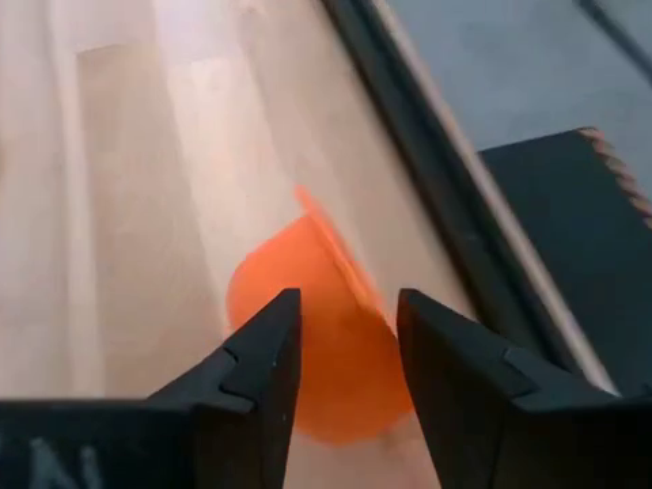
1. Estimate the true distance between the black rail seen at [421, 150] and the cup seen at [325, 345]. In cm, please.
12.0 cm
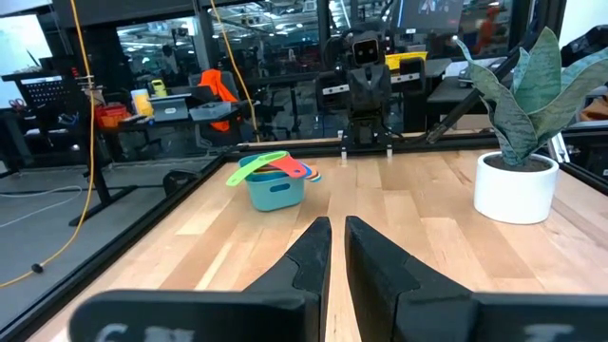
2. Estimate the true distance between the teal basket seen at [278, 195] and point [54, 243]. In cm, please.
242.6 cm
